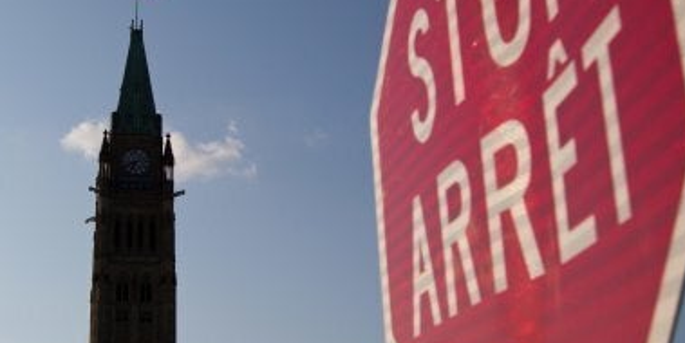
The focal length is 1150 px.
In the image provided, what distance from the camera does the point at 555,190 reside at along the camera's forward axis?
381cm

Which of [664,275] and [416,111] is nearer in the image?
[664,275]

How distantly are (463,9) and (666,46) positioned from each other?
164 cm

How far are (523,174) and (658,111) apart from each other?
2.94ft

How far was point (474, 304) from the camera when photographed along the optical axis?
450 centimetres

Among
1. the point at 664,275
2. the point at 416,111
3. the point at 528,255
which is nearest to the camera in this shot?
the point at 664,275

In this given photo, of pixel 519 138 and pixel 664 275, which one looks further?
pixel 519 138

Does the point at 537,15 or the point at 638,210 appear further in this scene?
the point at 537,15

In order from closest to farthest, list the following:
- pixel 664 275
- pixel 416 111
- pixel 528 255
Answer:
1. pixel 664 275
2. pixel 528 255
3. pixel 416 111

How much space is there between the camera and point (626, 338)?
335cm

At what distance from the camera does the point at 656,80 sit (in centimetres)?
323

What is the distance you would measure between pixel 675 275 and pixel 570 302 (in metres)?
0.65

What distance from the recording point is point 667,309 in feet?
10.3

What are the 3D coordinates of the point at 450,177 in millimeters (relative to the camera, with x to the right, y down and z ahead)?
(453, 27, 4808)

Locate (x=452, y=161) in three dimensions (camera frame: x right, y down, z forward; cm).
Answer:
(46, -4, 479)

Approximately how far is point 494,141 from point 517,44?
1.25 ft

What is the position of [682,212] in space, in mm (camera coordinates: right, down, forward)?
(893, 107, 3054)

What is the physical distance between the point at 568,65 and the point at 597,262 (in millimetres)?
672

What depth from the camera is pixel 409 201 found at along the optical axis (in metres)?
5.33

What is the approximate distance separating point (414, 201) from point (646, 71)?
2057mm

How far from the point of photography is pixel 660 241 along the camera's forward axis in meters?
3.17

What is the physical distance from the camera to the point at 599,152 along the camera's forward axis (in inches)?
139

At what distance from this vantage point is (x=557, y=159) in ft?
12.5
